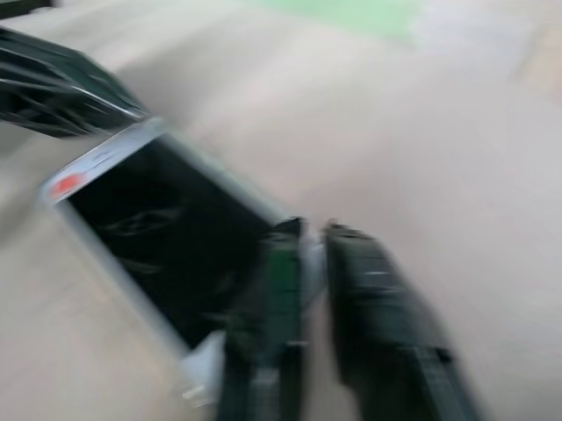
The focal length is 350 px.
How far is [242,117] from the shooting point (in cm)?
15.4

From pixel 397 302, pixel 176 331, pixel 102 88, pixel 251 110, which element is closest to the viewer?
pixel 397 302

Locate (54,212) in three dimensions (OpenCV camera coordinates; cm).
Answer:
(-8.6, 0.1, 13.2)

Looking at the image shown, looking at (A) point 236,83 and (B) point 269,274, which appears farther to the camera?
(A) point 236,83

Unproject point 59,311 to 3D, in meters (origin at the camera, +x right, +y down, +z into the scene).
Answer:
(-0.068, 0.032, 0.107)

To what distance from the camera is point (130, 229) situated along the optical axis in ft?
0.38

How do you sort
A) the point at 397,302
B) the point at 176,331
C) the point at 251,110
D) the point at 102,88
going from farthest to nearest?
the point at 251,110 → the point at 102,88 → the point at 176,331 → the point at 397,302

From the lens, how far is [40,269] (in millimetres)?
119

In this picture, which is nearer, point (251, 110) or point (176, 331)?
point (176, 331)

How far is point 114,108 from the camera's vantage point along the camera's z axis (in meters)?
0.12

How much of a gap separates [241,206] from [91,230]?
54 millimetres

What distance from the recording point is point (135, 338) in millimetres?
98

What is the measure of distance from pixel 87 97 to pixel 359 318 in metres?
0.11

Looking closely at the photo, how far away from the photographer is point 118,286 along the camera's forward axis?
10.8 centimetres

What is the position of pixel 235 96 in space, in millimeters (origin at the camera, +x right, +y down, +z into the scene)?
(-19, -54, 164)

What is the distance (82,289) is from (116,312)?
17 millimetres

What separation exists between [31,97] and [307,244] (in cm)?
10.8

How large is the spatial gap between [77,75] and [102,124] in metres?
0.02

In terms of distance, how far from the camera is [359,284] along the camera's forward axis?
0.07 metres

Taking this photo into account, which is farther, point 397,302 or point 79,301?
point 79,301

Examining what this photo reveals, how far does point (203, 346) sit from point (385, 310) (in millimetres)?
53

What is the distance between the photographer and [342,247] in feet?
0.25

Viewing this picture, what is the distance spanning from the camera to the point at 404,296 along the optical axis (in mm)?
65
